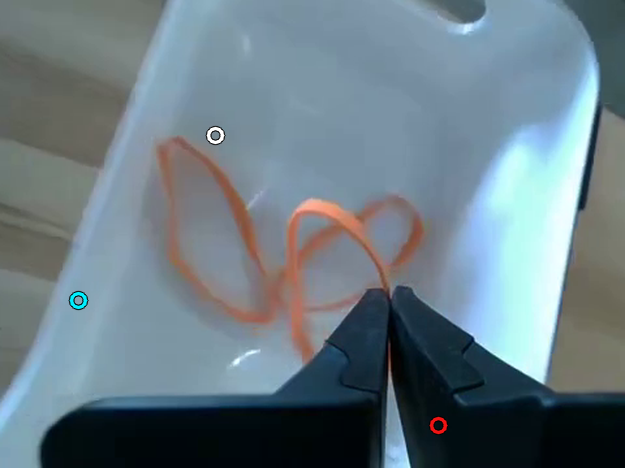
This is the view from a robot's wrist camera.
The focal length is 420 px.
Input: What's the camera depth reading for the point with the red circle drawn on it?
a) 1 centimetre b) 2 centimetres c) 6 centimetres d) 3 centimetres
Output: c
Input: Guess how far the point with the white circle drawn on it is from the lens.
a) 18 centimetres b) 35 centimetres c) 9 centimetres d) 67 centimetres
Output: a
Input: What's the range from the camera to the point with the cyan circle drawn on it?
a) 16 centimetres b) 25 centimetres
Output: a
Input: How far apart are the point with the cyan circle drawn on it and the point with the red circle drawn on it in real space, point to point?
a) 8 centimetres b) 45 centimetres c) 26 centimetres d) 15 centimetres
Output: d
